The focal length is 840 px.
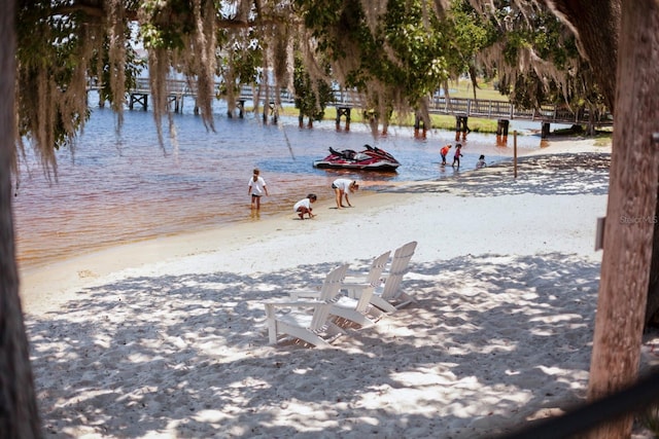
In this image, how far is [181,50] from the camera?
7.56 metres

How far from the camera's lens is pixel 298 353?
8.25 m

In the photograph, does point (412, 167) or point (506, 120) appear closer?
point (412, 167)

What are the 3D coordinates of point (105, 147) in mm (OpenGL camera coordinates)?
(-12905, 4153, -48438)

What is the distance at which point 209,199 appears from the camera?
27.5 metres

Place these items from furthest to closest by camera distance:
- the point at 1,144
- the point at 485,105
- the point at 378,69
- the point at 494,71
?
the point at 485,105, the point at 494,71, the point at 378,69, the point at 1,144

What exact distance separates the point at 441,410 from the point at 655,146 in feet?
8.43

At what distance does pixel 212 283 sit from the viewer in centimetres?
1212

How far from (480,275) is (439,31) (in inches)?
142

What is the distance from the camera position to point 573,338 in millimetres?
7941

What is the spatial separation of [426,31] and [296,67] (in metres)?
5.78

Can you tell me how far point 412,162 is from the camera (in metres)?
40.2

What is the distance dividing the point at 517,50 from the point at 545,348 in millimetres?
14453

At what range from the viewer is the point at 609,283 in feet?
17.2

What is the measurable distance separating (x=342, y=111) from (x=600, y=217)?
6001 centimetres

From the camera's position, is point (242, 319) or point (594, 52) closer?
point (594, 52)

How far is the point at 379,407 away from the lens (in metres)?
6.55

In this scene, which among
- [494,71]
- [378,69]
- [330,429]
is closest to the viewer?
[330,429]

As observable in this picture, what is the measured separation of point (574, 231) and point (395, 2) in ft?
26.1

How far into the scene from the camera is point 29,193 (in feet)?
95.8

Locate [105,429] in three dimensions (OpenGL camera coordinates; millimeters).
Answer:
(-1744, -1636, -6547)

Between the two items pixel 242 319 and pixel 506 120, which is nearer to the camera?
pixel 242 319

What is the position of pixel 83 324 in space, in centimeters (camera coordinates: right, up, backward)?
(-294, -126, -1005)
